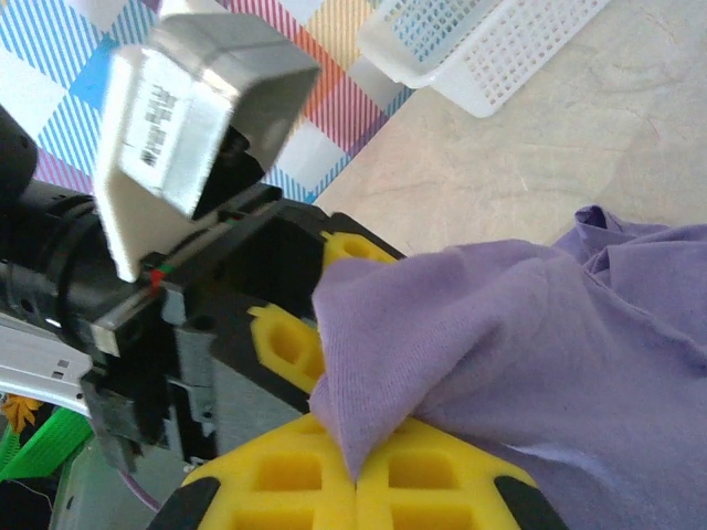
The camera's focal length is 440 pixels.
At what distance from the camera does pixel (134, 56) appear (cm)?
~9.6 cm
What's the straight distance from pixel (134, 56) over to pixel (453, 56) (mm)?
~357 mm
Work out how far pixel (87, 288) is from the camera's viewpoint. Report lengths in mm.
~141 mm
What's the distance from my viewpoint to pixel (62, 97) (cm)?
~54.5 cm
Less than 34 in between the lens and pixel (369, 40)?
Yes
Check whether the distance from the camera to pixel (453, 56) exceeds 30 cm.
Yes
